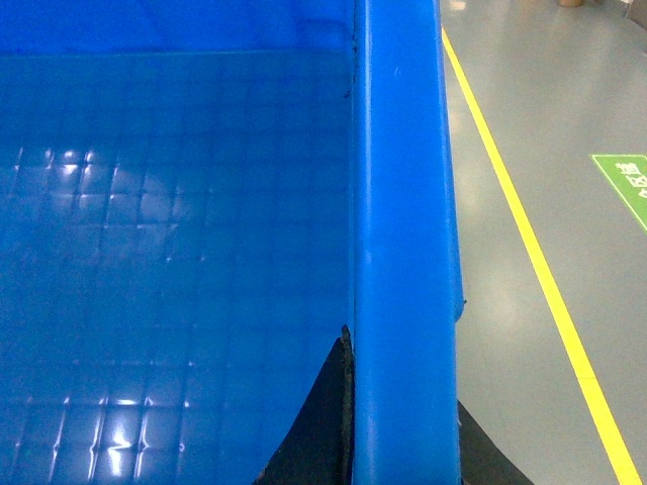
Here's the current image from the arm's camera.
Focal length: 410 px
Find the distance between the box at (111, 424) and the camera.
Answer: Roughly 211 mm from the viewpoint.
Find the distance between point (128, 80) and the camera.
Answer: Roughly 275 mm from the viewpoint.
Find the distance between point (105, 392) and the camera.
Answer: Roughly 216 mm from the viewpoint.
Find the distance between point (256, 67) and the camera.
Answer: Roughly 275 mm from the viewpoint.
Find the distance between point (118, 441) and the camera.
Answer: Roughly 208 mm from the viewpoint.
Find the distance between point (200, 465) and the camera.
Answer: Roughly 211 mm from the viewpoint.
